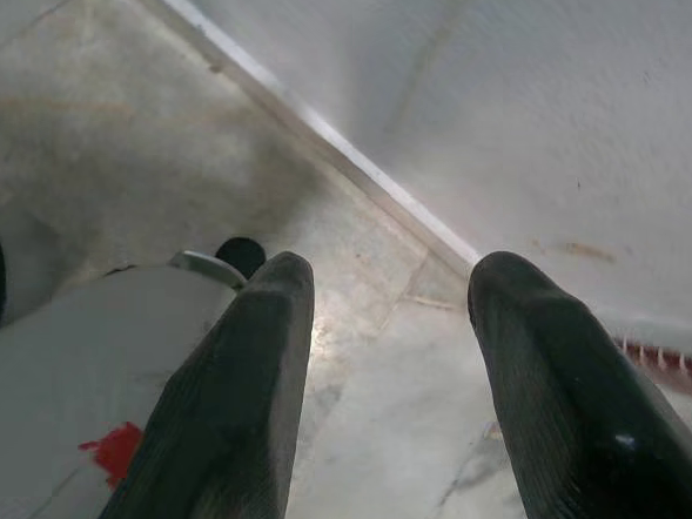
Which of the surface at (165, 74) or the surface at (255, 327) is the shorter distance from the camera? -> the surface at (255, 327)
Which of the surface at (421, 300) or the surface at (617, 177) is the shorter distance from the camera? -> the surface at (617, 177)
Which of the surface at (602, 110) or the surface at (384, 94) is the shorter distance from the camera? -> the surface at (602, 110)
How far apart, point to point, are the surface at (421, 300) and the surface at (602, 110)? -> about 457 mm
